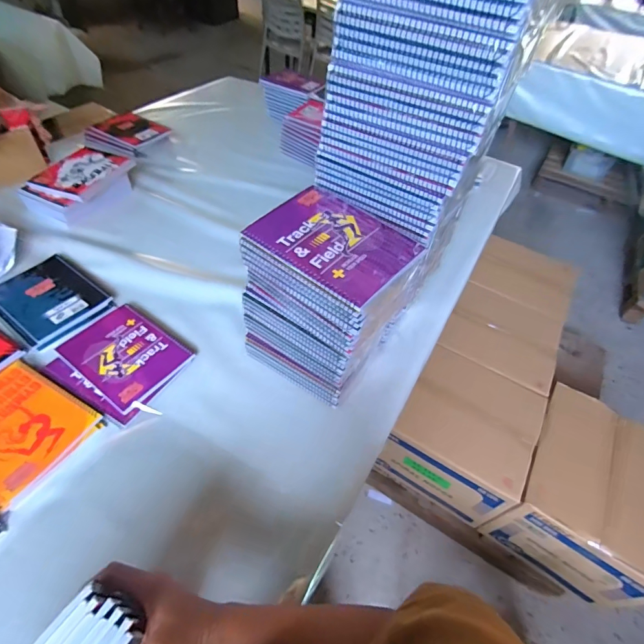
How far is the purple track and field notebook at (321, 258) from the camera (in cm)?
49.3
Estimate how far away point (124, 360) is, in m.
0.659
